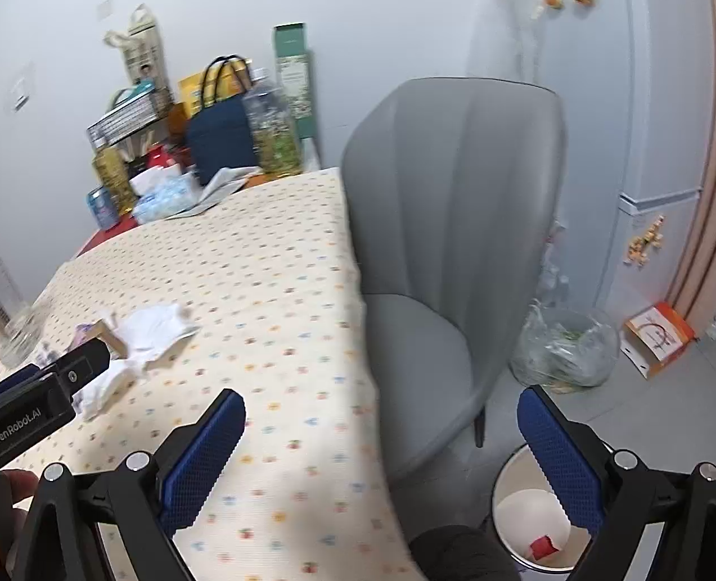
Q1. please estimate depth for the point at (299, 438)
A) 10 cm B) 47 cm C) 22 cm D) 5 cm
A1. C

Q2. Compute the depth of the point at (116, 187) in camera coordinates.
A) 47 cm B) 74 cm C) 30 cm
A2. B

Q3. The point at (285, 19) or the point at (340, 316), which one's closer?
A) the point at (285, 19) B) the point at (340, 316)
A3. B

